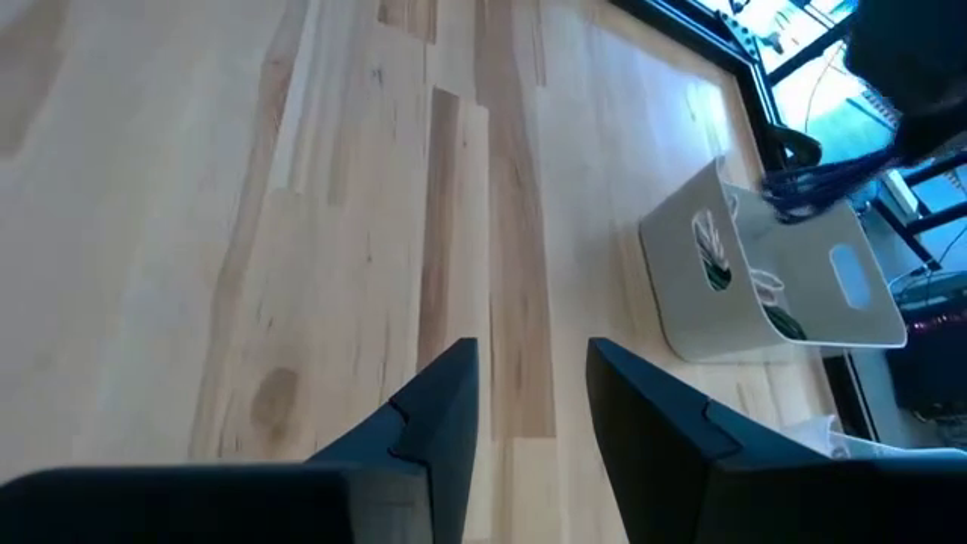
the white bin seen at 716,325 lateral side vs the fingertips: right
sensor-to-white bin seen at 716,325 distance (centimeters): 32.5
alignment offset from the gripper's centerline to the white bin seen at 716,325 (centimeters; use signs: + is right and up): (13.9, -9.1)
